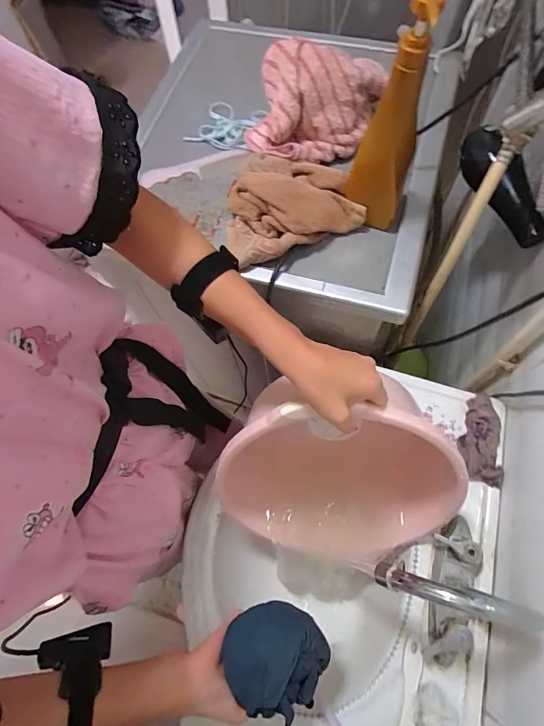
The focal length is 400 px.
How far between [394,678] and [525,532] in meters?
0.290

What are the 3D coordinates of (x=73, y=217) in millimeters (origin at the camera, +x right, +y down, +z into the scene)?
(-148, -108, 295)

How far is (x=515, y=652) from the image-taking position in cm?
48.4

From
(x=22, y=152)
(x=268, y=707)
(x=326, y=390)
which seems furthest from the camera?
(x=268, y=707)

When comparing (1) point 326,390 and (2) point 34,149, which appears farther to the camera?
(1) point 326,390

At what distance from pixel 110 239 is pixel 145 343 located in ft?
0.626

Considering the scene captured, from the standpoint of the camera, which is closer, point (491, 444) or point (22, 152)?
point (22, 152)

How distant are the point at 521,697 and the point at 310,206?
0.726 meters

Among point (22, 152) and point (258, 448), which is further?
point (258, 448)

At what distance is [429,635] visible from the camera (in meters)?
0.532

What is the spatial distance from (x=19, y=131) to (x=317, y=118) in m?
0.533

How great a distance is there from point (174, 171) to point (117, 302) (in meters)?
0.441

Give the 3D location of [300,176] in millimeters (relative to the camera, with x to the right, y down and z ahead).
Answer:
(46, -301, 640)

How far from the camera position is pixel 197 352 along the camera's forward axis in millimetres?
926

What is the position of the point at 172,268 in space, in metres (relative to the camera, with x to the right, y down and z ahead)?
(-0.093, -0.088, 0.370)

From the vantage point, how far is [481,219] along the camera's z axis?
900 mm

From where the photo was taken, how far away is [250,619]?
0.481m

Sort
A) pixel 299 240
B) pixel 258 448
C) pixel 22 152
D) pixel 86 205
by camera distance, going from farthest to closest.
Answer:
1. pixel 258 448
2. pixel 299 240
3. pixel 86 205
4. pixel 22 152

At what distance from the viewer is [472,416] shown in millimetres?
646

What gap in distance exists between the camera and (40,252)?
297 mm

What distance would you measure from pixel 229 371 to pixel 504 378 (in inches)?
24.23

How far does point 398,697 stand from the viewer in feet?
1.687

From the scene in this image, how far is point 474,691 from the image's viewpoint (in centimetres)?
52.1
